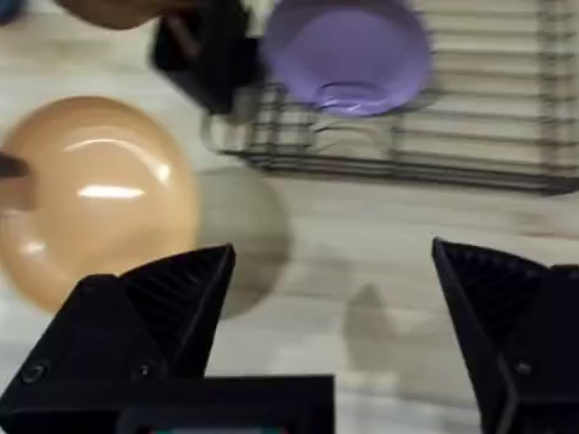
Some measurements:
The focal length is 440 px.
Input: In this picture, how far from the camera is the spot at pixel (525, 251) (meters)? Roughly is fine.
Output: Close to 0.45 meters.
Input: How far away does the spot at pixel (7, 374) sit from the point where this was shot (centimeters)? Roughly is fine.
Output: About 55 centimeters from the camera.
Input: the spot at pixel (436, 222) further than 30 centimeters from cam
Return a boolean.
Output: true
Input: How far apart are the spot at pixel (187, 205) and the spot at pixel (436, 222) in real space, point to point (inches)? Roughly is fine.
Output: approx 11 inches
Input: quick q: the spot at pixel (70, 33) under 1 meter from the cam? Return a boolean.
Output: true
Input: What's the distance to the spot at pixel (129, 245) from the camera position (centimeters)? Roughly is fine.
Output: That's 37 centimeters.
